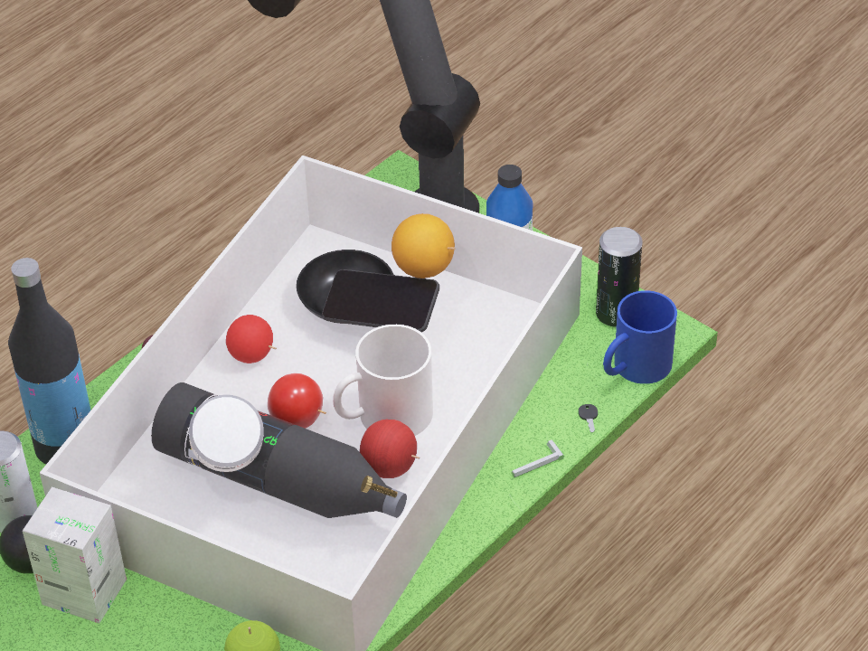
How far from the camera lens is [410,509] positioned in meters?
2.23

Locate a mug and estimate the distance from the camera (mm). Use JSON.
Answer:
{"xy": [643, 338], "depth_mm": 2457}

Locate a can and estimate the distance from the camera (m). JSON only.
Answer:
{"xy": [226, 433], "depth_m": 2.308}

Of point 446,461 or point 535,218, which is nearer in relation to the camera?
point 446,461

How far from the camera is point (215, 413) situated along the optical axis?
2.31 m

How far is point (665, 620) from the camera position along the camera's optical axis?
119.95 inches

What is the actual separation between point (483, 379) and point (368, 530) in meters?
0.27

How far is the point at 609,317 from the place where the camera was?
256.8 cm

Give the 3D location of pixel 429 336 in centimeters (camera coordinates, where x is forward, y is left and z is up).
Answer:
(257.4, 0.5, -1.4)

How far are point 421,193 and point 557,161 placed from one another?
1.14 metres

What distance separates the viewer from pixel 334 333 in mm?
2582

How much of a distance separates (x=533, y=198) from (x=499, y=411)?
1.34m

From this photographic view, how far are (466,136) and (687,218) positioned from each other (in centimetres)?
46.2

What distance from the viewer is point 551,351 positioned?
8.329 ft

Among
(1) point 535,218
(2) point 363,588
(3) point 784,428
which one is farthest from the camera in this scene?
(1) point 535,218

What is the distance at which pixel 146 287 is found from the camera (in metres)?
3.56

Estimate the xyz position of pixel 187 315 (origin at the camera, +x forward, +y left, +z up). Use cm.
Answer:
(247.7, 30.2, 1.3)

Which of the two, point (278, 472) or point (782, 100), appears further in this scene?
point (782, 100)

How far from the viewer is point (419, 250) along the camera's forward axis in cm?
247.7
